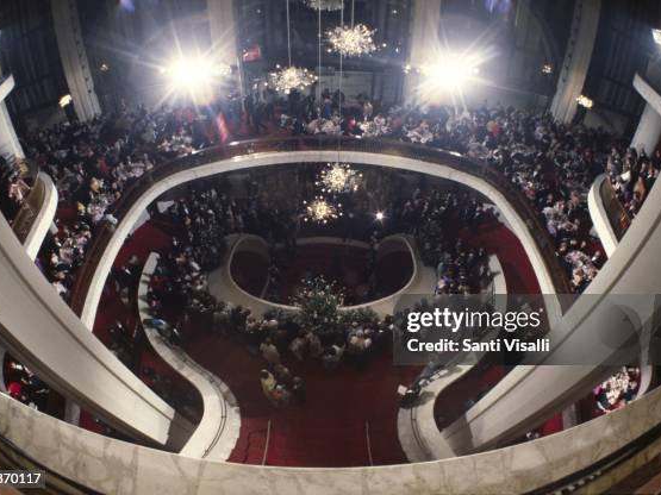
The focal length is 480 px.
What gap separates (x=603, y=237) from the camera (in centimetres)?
952

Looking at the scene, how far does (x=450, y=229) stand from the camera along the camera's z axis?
1451 cm

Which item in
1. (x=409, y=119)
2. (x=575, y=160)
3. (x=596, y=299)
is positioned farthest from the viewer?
(x=409, y=119)

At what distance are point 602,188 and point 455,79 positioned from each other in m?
7.66

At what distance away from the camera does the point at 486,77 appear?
52.9ft

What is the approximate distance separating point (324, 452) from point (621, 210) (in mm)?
7139

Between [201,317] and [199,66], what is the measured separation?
30.1ft

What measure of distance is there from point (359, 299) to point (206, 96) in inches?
342

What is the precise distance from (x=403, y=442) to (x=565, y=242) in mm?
5459

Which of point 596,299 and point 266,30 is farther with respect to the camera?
point 266,30

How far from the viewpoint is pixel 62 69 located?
14505mm

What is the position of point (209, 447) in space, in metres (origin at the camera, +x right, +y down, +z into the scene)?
(-2.16, 3.57, 8.56)

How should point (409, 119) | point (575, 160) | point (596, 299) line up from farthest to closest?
point (409, 119)
point (575, 160)
point (596, 299)

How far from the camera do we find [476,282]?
12539mm

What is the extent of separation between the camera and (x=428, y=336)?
39.1ft

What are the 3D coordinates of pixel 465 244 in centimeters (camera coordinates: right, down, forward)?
(389, -9, 1398)

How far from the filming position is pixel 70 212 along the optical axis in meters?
12.0

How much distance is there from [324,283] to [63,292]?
6.59m

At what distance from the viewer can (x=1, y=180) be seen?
10.1m

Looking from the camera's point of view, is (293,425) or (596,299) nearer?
(596,299)

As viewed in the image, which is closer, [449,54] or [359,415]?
[359,415]

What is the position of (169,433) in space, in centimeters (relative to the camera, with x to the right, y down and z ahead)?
(-299, 347, 896)

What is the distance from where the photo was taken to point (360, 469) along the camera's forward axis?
9.80 ft
